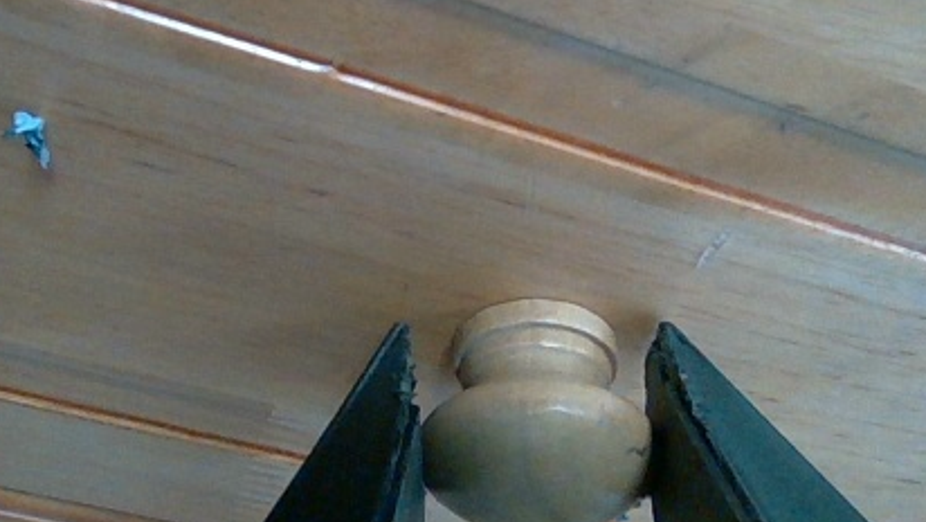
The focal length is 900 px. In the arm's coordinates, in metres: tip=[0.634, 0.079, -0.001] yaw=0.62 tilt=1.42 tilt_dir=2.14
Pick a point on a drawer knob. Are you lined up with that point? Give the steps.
Drawer knob: pixel (538, 444)
Spot straight below the gripper: (507, 351)
Offset right in the picture: about 0.000 m
Offset up in the picture: about -0.015 m
Picture right, in the arm's axes = (cos(yaw), sin(yaw)) = (cos(0.62), sin(0.62)) = (0.814, 0.581)
Picture up, in the arm's axes = (-sin(yaw), cos(yaw)) = (-0.581, 0.814)
Move = offset right * picture right + offset up * picture up = 0.000 * (0.814, 0.581) + (-0.015) * (-0.581, 0.814) = (0.009, -0.012) m
Target = tip + move = (0.634, 0.079) + (0.009, -0.012) = (0.643, 0.067) m
Length of the move = sqrt(0.009^2 + (-0.012)^2) = 0.015 m
Lined up (within 0.02 m)? 0.015 < 0.02, so yes
